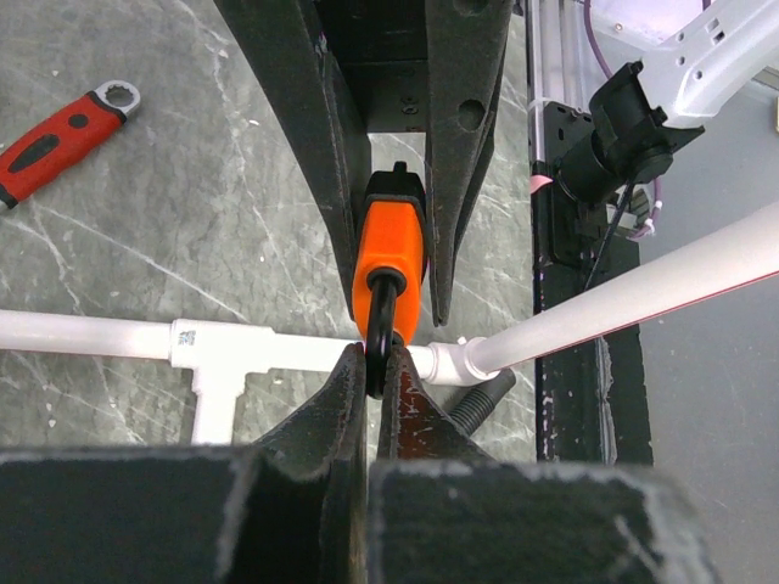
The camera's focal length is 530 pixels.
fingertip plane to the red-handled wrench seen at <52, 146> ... 24 cm
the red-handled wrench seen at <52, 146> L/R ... Left
